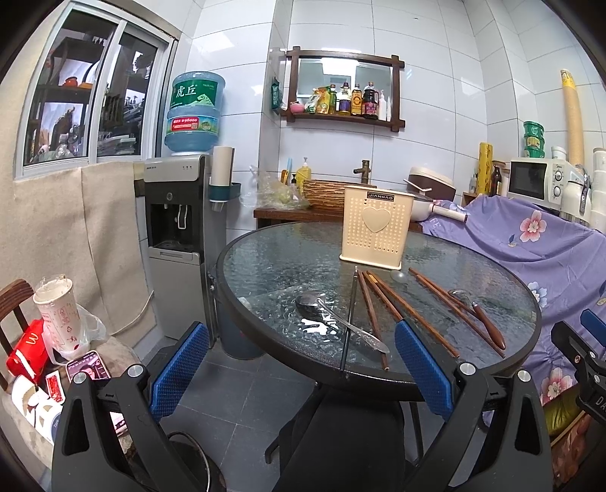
(1) Which is more close to camera, the cream utensil holder @ <377, 229> or the wooden-handled spoon @ <479, 316>? Answer in a sentence.
Solution: Of the cream utensil holder @ <377, 229> and the wooden-handled spoon @ <479, 316>, nearest the camera position is the wooden-handled spoon.
(2) check: width of the cream utensil holder @ <377, 229> < 50 millimetres?
Solution: no
(3) How far is the metal spoon @ <369, 338> from where the picture was taken? Roughly is fine. Answer in a sentence.
Solution: Seen from the camera, the metal spoon @ <369, 338> lies at a depth of 234 millimetres.
